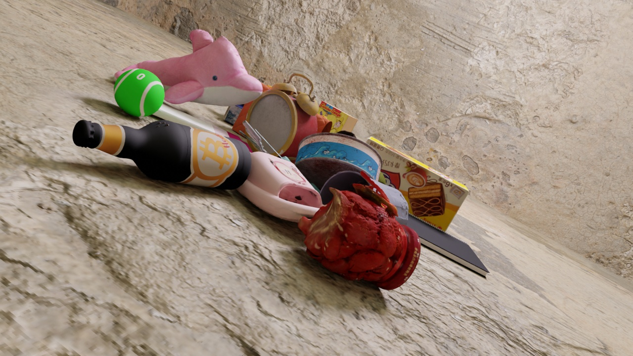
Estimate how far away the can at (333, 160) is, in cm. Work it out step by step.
Edge pixels: (296, 165), (378, 153)
Real span ≈ 12.4 cm
Span in the image = sqrt((378 - 296)^2 + (165 - 153)^2) = 83 px
Focal length ≈ 450 px
Distance = focal length * real span / span in the image = 450 * 12.4 / 83 = 67.2 cm
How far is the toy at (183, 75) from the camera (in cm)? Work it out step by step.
Edge pixels: (114, 76), (261, 82)
Real span ≈ 25.7 cm
Span in the image = sqrt((261 - 114)^2 + (82 - 76)^2) = 147 px
Distance = focal length * real span / span in the image = 450 * 25.7 / 147 = 78.7 cm
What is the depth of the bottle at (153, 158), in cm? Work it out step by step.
Edge pixels: (74, 127), (249, 172)
Real span ≈ 18.0 cm
Span in the image = sqrt((249 - 74)^2 + (172 - 127)^2) = 181 px
Distance = focal length * real span / span in the image = 450 * 18.0 / 181 = 44.8 cm
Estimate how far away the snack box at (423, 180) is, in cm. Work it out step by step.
Edge pixels: (366, 141), (468, 194)
Real span ≈ 23.9 cm
Span in the image = sqrt((468 - 366)^2 + (194 - 141)^2) = 115 px
Distance = focal length * real span / span in the image = 450 * 23.9 / 115 = 93.5 cm
